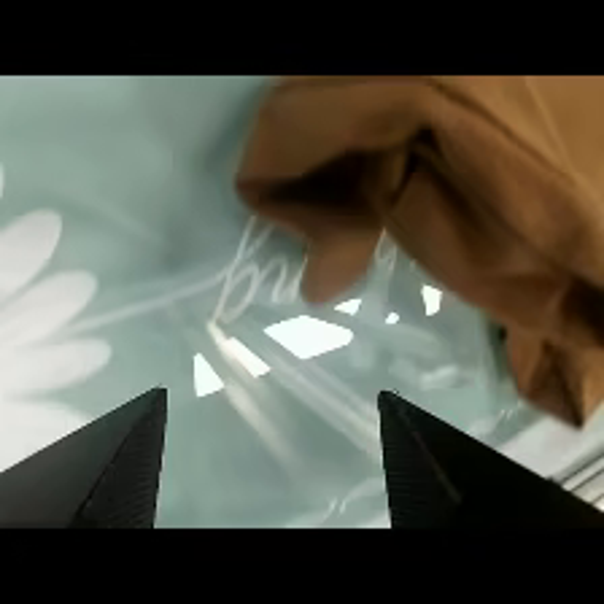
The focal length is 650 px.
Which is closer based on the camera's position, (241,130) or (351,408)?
(241,130)

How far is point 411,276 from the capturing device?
0.836 feet

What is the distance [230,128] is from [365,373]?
0.116m

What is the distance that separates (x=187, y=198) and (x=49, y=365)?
62 millimetres

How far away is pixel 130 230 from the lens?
0.184m

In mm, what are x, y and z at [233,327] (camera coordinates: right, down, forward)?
(-16, 5, 215)

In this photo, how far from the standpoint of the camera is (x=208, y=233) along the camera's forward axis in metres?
0.198

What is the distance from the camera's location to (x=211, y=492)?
0.770 ft

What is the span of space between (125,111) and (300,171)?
5.6 centimetres

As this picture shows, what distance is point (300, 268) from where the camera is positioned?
0.729ft

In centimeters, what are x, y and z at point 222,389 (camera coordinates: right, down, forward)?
(-2.0, 2.7, 22.2)

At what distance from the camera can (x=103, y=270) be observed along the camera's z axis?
0.183m

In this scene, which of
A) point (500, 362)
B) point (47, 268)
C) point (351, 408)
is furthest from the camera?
point (500, 362)

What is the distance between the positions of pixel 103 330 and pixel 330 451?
116 mm

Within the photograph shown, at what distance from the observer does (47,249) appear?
0.173m

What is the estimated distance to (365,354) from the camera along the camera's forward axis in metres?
0.256

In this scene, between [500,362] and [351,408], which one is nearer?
[351,408]

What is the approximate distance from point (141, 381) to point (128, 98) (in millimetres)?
84

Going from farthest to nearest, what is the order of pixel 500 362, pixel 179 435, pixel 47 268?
pixel 500 362, pixel 179 435, pixel 47 268

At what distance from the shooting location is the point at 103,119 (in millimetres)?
170

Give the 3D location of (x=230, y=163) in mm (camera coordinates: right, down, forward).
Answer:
(-15, -45, 194)
